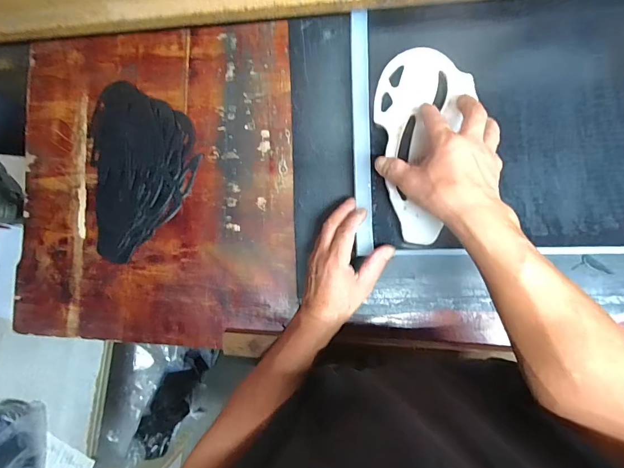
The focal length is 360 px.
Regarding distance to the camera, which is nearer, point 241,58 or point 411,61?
point 411,61

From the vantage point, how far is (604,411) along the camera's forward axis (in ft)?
0.902

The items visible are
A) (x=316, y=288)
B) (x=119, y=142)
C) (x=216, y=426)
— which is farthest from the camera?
(x=119, y=142)

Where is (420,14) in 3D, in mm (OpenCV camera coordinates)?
(143, -295, 506)

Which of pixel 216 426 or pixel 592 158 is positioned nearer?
pixel 216 426

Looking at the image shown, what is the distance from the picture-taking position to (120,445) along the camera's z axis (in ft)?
3.213

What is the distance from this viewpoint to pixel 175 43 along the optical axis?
1.794 feet

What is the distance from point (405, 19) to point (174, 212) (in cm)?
42.3

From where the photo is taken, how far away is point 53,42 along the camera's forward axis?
0.550 metres

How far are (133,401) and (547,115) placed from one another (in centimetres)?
112.5

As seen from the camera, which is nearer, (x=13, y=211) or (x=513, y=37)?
(x=513, y=37)

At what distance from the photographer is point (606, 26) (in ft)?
1.571

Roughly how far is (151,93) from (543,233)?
0.573m

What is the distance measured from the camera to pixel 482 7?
499mm

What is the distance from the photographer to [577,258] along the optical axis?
502 mm

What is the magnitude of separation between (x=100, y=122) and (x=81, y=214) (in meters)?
0.150

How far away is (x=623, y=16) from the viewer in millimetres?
475

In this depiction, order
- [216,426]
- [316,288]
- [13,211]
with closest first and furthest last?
[216,426], [316,288], [13,211]

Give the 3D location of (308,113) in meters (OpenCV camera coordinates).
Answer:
(-0.008, -0.175, 0.530)

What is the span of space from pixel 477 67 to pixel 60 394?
0.931 m

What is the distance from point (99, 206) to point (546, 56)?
0.647m

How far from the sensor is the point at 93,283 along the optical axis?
1.758ft

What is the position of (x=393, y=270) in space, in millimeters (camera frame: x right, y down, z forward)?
(107, 50, 507)
